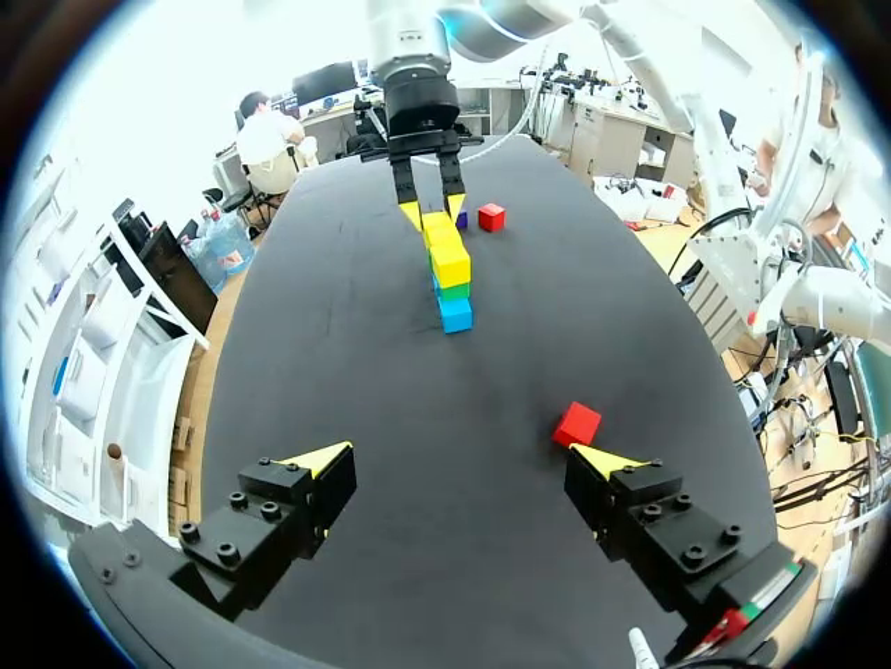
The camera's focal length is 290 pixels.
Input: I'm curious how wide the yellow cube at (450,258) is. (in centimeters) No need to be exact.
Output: Probably around 3 centimeters.
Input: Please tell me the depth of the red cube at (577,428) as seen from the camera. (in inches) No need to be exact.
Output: Around 9 inches.
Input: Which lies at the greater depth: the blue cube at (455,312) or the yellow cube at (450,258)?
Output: Probably the blue cube.
